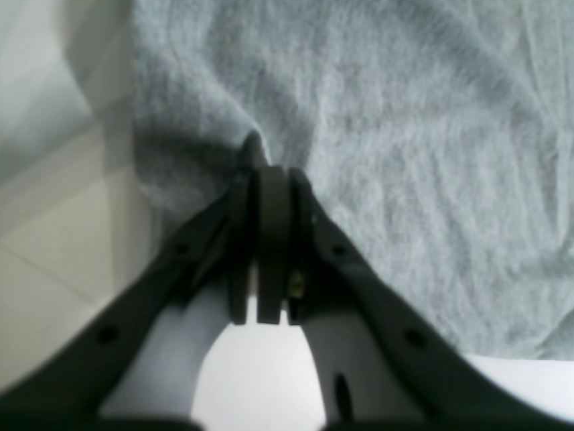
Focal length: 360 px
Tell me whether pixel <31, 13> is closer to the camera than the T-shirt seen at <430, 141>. Yes
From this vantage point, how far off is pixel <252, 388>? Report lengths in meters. 0.117
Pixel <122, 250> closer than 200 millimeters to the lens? Yes
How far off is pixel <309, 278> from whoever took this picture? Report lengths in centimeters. 9.0
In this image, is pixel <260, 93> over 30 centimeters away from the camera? No
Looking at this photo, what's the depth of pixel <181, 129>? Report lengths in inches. 4.2
